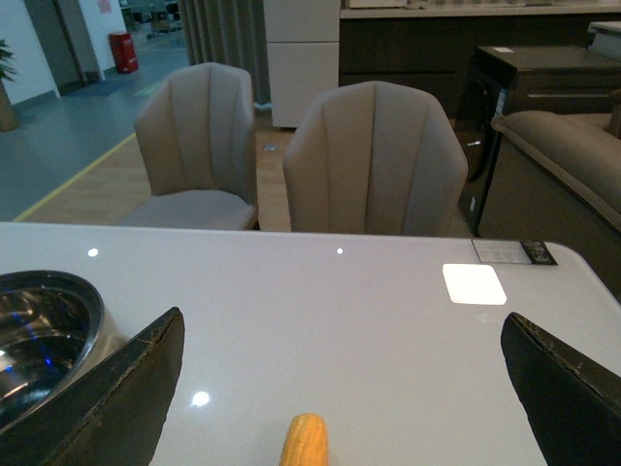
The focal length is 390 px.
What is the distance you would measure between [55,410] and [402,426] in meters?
0.447

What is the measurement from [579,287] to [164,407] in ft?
2.459

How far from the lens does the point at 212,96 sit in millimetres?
1350

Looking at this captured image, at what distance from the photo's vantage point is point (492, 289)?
0.649 meters

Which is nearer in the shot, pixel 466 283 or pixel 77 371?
pixel 77 371

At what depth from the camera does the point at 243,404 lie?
1.533ft

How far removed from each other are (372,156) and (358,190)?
0.106m

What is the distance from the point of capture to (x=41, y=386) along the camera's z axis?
17.87 inches

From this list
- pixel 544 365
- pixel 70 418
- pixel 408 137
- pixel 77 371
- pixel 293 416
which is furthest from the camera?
pixel 408 137

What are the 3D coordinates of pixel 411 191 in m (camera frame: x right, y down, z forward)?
(0.289, -0.131, 1.106)

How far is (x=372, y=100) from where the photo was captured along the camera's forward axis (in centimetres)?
104.1

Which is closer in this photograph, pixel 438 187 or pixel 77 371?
pixel 77 371

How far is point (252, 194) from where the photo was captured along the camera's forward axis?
147.8cm

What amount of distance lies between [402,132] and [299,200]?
33.6 cm

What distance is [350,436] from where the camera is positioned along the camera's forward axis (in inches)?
16.91

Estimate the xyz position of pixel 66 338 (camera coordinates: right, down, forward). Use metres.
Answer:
(-0.292, 0.121, 0.458)

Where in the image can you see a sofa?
[569,166]

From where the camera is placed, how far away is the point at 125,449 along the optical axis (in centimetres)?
7.4
